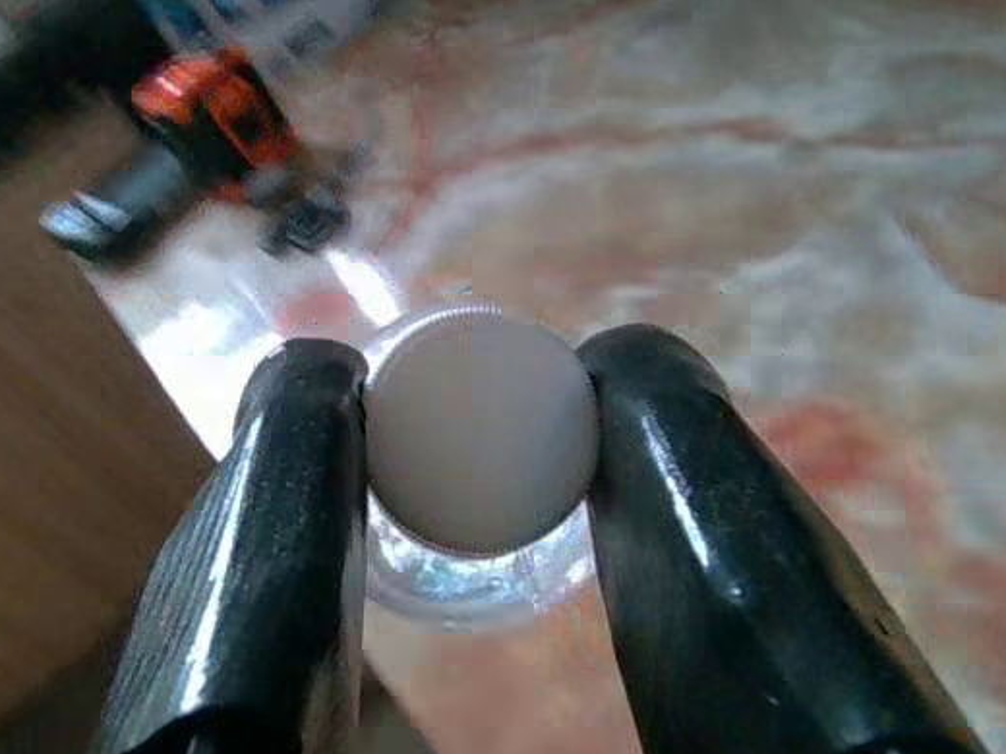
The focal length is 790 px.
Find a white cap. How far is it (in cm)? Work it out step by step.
Location: (480, 401)
Edges: (481, 304), (481, 553)
Apparent size = 553 - 304 = 249 px
Actual size ≈ 2.8 cm
Distance from the camera = focal length × actual size / apparent size = 790 × 2.8 / 249 = 8.9 cm
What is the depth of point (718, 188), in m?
0.376
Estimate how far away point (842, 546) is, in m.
0.064
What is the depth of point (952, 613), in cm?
21.9
